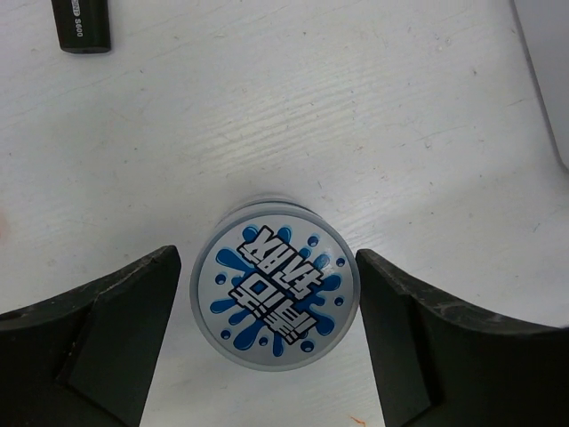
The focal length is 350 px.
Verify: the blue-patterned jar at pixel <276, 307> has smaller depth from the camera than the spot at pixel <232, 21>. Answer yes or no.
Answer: yes
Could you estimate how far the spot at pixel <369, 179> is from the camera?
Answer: roughly 7.8in
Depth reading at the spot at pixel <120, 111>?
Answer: roughly 7.2in
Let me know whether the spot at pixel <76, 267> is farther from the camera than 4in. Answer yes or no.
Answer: yes
